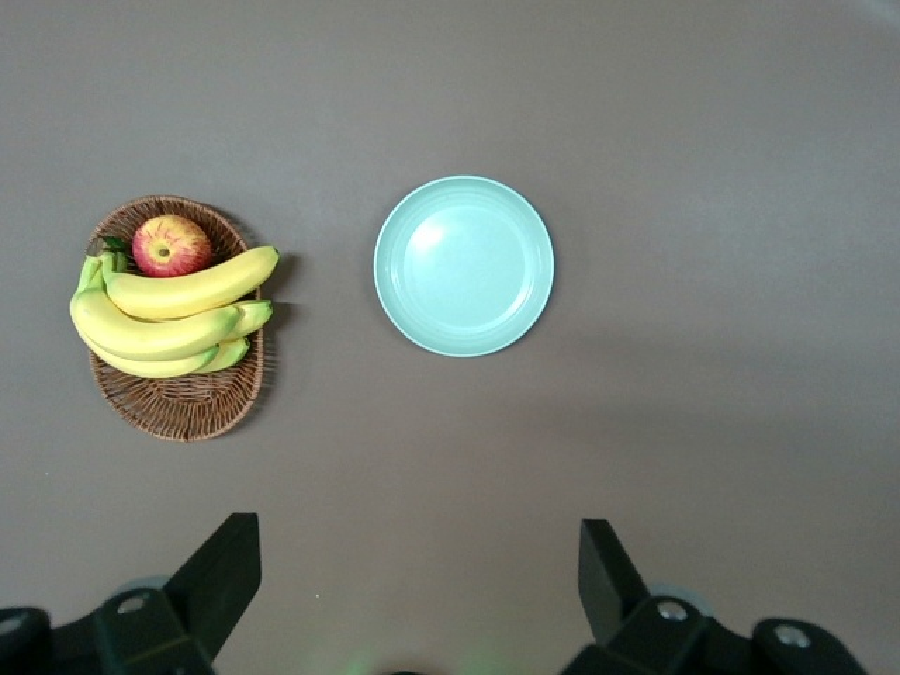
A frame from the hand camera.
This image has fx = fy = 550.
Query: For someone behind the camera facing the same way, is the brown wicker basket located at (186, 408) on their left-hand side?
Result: yes
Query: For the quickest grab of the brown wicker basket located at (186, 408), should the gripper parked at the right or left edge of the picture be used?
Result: left
